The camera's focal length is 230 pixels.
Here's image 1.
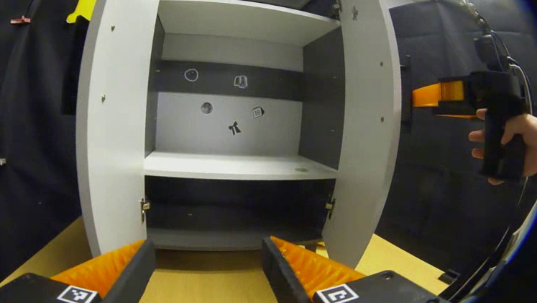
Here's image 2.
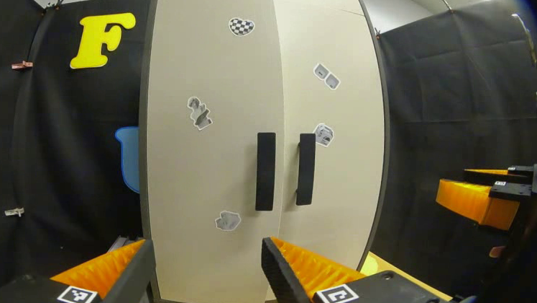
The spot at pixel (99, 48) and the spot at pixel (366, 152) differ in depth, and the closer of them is the spot at pixel (366, 152).
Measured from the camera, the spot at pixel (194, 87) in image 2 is 37.2 centimetres away.
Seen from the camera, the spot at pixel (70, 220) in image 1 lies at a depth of 71.1 centimetres.
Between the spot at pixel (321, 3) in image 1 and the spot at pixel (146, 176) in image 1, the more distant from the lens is the spot at pixel (321, 3) in image 1.
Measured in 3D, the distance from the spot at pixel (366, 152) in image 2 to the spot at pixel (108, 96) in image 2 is 94.8 centimetres.
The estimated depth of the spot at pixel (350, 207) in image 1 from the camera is 49.2 centimetres.
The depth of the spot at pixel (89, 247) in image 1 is 48.0 centimetres.
